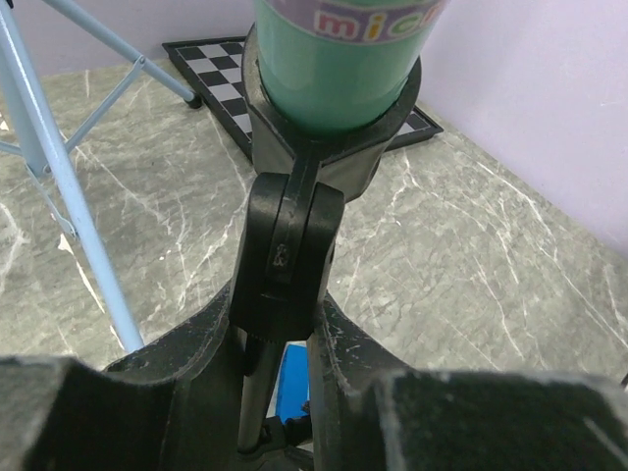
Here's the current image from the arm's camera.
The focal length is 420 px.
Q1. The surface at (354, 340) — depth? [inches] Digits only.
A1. 3.6

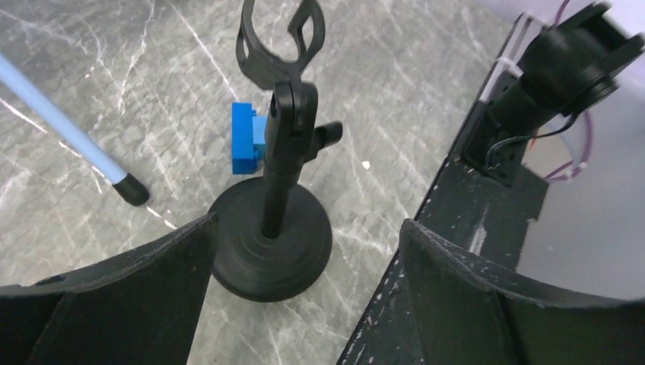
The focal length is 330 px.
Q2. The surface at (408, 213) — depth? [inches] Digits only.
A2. 13.6

